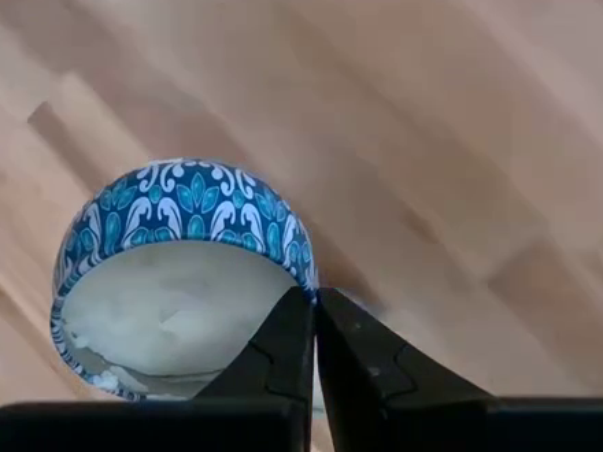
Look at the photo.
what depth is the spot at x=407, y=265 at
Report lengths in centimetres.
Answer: approximately 25.5 cm
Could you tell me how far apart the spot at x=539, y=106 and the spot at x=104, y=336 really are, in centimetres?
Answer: approximately 23.7 cm
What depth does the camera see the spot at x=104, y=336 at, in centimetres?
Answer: approximately 11.0 cm
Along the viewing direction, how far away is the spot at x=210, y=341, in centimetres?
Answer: approximately 12.0 cm
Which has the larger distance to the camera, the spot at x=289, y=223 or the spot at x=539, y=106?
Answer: the spot at x=539, y=106
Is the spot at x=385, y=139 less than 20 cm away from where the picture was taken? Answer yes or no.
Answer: no
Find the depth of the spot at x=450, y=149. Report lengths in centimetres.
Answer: approximately 24.8 cm
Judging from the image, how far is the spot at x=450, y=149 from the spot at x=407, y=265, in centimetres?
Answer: approximately 6.7 cm
